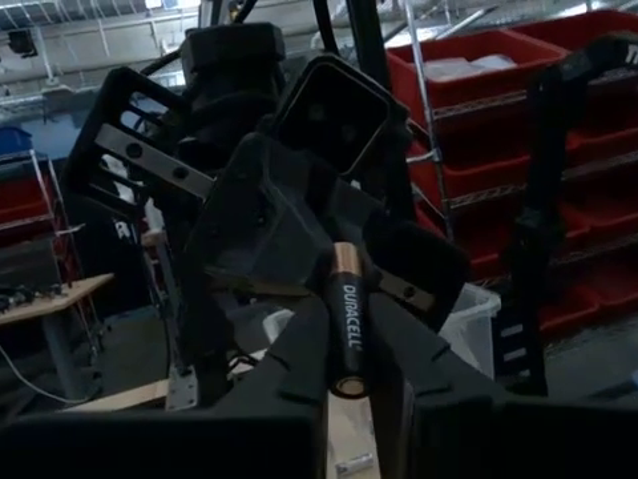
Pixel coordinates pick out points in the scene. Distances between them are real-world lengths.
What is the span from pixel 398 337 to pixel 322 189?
0.372 feet

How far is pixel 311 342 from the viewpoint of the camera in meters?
0.078

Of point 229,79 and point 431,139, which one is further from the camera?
point 431,139

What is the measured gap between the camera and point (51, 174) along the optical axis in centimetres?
325.6

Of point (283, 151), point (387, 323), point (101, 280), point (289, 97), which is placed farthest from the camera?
point (101, 280)

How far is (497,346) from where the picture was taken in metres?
0.757

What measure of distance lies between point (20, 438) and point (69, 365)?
3.037 m

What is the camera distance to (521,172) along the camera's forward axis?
1595 millimetres

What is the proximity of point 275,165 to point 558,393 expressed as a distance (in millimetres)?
2110

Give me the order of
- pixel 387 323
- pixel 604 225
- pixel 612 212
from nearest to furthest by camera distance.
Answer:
pixel 387 323
pixel 604 225
pixel 612 212

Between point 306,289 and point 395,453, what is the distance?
0.192 feet

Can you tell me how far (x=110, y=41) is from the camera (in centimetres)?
389.5

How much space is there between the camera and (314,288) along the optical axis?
0.120 metres

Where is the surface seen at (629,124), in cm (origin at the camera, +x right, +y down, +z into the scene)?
(127.9, -47.5, 185.4)

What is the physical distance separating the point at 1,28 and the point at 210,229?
4.590 m

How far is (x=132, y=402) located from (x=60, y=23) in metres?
4.180

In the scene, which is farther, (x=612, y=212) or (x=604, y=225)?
(x=612, y=212)

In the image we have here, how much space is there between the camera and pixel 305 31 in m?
4.502

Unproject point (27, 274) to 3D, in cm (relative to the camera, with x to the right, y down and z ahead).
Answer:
(-193.5, 23.4, 270.8)

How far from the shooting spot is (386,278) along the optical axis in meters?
0.205

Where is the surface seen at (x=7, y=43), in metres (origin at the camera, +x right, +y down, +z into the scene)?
(-2.829, -1.780, 3.700)

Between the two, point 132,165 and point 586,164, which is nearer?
point 132,165

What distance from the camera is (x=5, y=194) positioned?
3.111 meters
